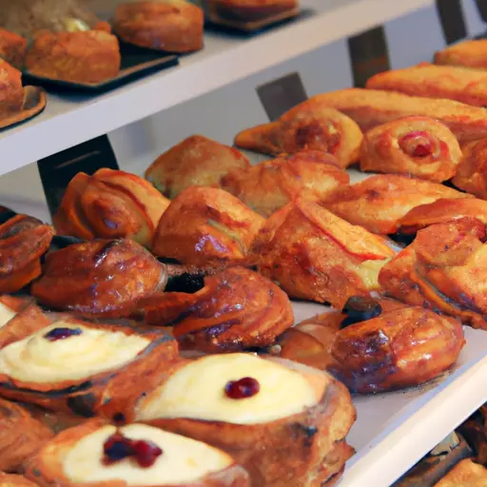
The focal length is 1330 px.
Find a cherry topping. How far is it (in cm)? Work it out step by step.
Position in the image: (62, 334)
Endpoints: (44, 337), (82, 330)
Apparent size = √((82 − 44)² + (337 − 330)²) = 39 px
Physical size ≈ 2.2 cm
Distance from the camera = focal length × physical size ÷ apparent size = 1330 × 2.2 ÷ 39 = 75.0 cm
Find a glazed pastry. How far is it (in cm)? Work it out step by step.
Position in the image: (378, 344)
Endpoints: (281, 342), (461, 344)
Apparent size = √((461 − 281)² + (344 − 342)²) = 180 px
Physical size ≈ 10.7 cm
Distance from the camera = focal length × physical size ÷ apparent size = 1330 × 10.7 ÷ 180 = 79.1 cm
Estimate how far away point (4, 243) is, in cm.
86.6
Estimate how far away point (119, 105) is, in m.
0.939
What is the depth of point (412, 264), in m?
0.871
